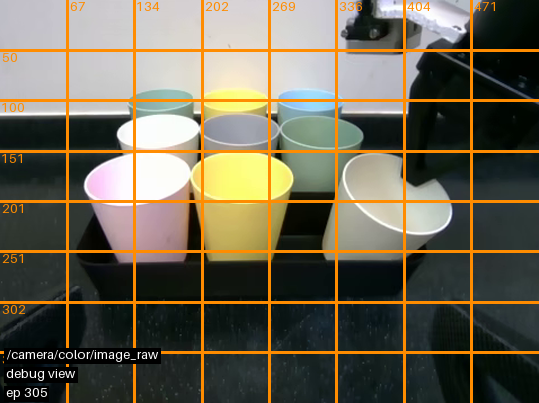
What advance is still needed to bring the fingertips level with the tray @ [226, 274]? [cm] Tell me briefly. That'd be 14.3 cm.
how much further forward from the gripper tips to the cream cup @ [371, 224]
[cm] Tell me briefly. It's 14.7 cm.
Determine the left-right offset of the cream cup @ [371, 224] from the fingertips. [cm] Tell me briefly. It's 7.9 cm to the right.
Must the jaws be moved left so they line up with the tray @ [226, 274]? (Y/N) Y
